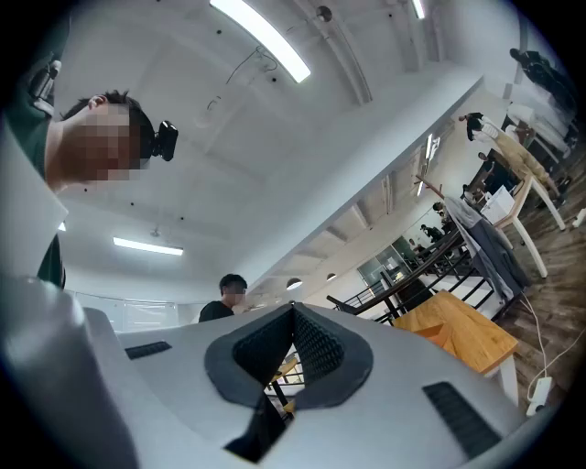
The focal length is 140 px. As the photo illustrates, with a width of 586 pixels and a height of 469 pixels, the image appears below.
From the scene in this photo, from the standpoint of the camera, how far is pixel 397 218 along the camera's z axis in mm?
5578

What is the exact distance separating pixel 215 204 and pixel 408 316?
3423 mm

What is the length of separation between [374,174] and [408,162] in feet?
12.40

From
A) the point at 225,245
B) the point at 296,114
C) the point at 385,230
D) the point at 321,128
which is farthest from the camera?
the point at 385,230

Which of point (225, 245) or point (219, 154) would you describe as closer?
point (219, 154)

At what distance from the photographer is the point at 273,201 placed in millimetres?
2624

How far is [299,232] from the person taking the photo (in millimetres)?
2097

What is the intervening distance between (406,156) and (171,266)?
5179 millimetres

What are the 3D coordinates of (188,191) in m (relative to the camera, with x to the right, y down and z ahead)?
(-2.017, -0.825, 2.177)

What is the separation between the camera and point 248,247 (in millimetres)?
2811

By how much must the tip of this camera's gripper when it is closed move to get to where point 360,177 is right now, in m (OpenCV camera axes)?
(0.888, -0.839, 1.579)

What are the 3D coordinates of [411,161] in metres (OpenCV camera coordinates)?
(3.963, -2.512, 3.544)

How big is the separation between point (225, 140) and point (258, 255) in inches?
82.57

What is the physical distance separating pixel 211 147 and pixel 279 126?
47.12 inches

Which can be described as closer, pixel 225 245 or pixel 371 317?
pixel 225 245

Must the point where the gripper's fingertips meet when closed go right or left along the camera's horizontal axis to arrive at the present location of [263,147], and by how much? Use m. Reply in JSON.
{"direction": "left", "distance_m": 0.562}

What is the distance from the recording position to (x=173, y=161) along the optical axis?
5.563ft

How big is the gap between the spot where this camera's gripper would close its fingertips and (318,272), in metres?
7.19

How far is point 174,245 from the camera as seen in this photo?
2750mm

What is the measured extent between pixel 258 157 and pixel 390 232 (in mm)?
6230

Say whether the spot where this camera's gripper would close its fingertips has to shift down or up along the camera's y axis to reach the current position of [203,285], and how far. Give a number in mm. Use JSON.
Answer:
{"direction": "down", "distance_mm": 1219}

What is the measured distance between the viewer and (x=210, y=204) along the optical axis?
2.60 metres

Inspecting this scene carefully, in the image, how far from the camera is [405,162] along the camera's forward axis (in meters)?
3.50

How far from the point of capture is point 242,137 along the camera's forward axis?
1.95m

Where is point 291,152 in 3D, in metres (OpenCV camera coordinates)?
(-0.064, -1.641, 2.497)

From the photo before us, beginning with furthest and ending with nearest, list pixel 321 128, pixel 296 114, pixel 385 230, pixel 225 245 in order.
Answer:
pixel 385 230
pixel 225 245
pixel 321 128
pixel 296 114

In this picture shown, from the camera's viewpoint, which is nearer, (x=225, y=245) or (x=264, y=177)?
(x=264, y=177)
